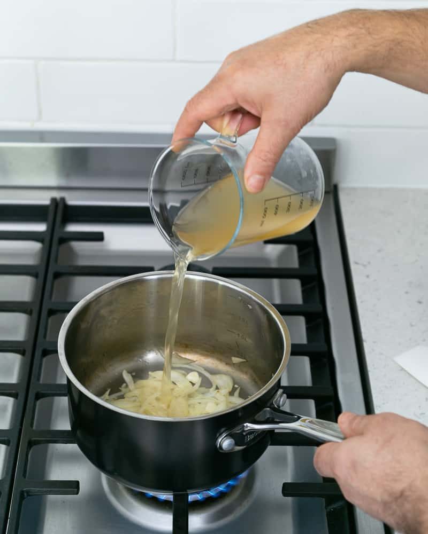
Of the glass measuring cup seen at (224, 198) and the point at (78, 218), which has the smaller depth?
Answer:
The glass measuring cup seen at (224, 198)
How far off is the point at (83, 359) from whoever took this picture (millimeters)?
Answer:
About 950 mm
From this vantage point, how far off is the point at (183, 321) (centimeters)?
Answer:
About 99.8 cm
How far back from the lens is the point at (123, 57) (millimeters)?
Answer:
About 1135 mm
